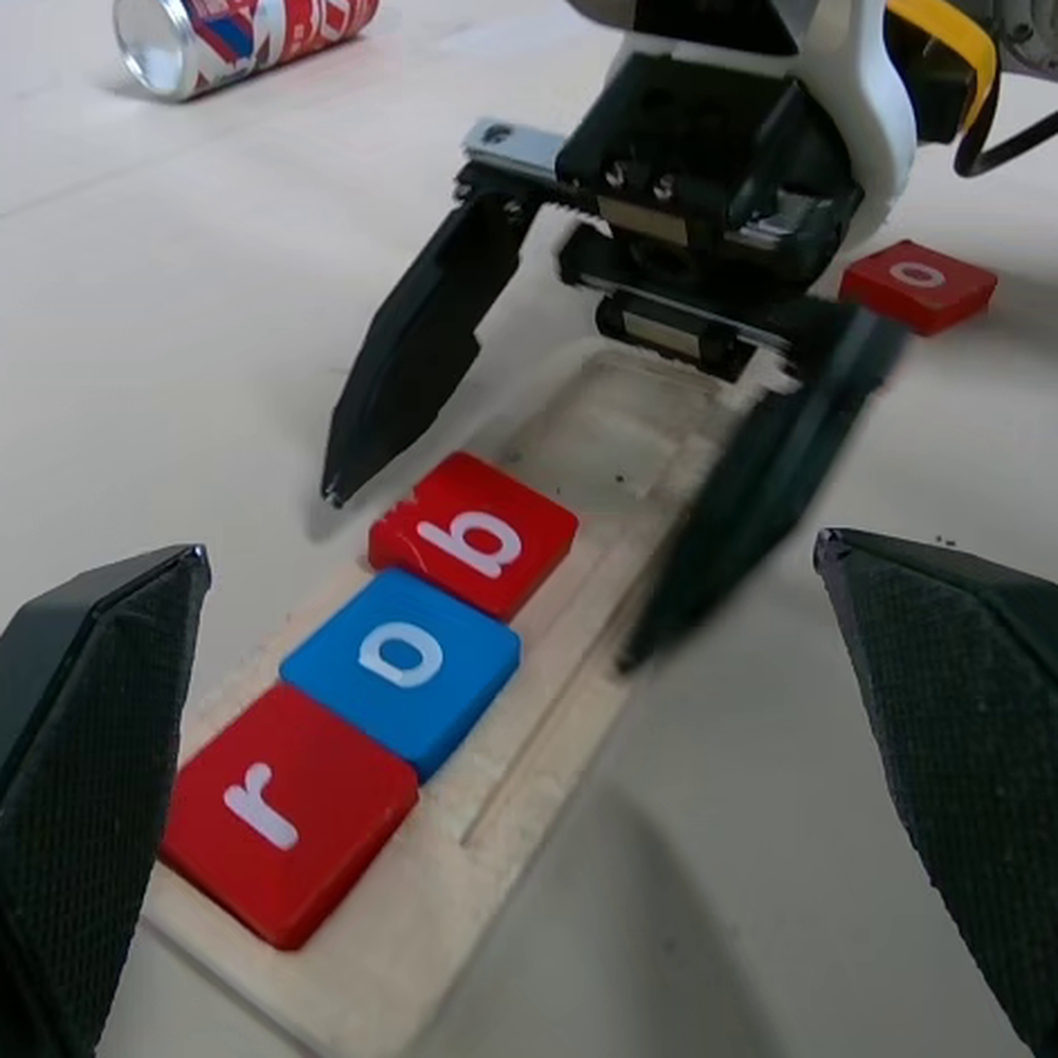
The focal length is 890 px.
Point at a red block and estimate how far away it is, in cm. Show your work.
Pixel: (290, 800)
Edge pixels: (213, 897), (346, 725)
Apparent span = √((346 − 213)² + (897 − 725)²) = 217 px
True span ≈ 3.1 cm
Distance from the camera = focal length × true span / apparent span = 890 × 3.1 / 217 = 12.7 cm
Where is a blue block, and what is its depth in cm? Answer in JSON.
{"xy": [405, 663], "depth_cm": 14.9}
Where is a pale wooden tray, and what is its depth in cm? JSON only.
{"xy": [621, 441], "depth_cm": 20.7}
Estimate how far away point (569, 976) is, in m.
0.119
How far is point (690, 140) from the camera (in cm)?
15.6
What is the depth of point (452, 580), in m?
0.162
